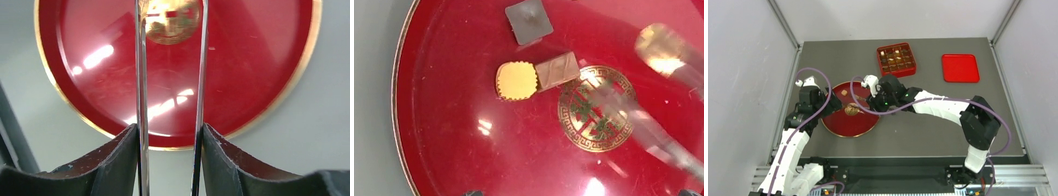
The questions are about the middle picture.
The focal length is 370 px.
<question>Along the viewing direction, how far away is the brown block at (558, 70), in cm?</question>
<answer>Roughly 26.9 cm.</answer>
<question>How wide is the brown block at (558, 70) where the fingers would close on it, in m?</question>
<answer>Close to 0.019 m.</answer>
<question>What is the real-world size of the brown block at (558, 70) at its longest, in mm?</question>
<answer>I'd guess 31 mm.</answer>
